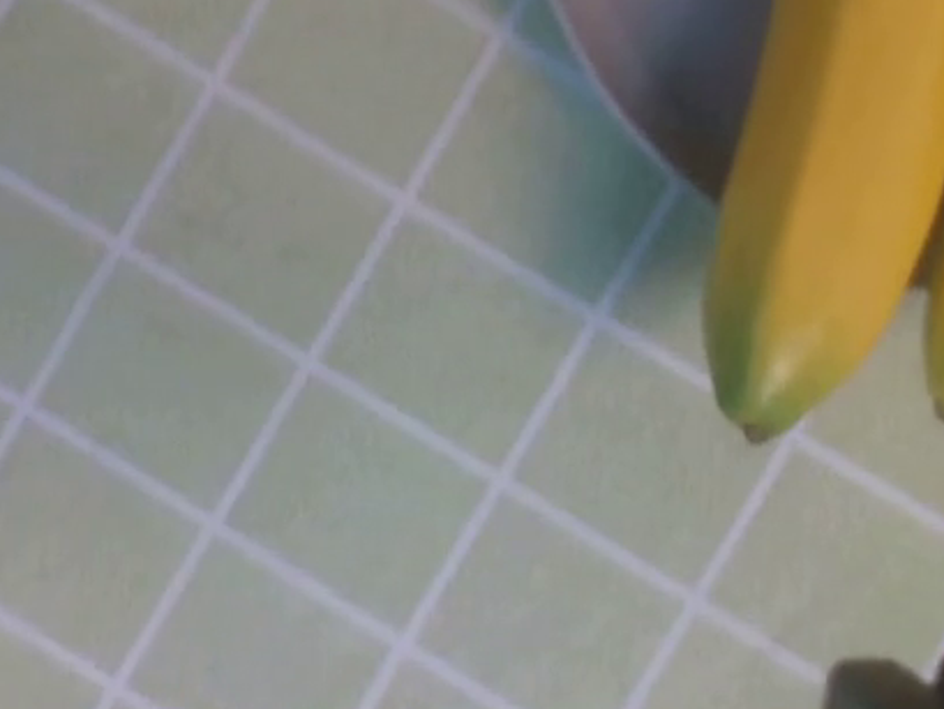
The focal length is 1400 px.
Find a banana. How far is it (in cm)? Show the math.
Location: (850, 135)
Opposite edges: (738, 155), (941, 198)
Apparent size = √((941 − 738)² + (198 − 155)²) = 208 px
Real size ≈ 3.5 cm
Distance = focal length × real size ÷ apparent size = 1400 × 3.5 ÷ 208 = 23.6 cm
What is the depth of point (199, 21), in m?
0.299
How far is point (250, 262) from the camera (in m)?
0.296
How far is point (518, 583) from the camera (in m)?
0.293
